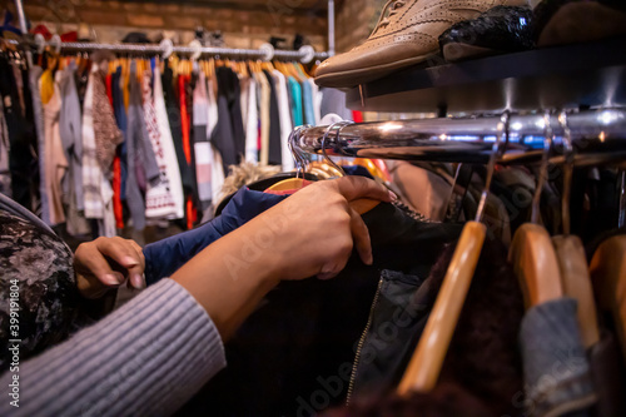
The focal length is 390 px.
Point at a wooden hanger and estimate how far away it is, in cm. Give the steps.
Location: (450, 296)
Endpoints: (407, 393), (507, 113)
Apparent size = sqrt((507 - 407)^2 + (393 - 113)^2) = 297 px
Real size: about 28.0 cm
Depth = focal length * real size / apparent size = 390 * 28.0 / 297 = 36.8 cm
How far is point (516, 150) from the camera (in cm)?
44.3
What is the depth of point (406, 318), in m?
0.546
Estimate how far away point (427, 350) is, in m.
0.352
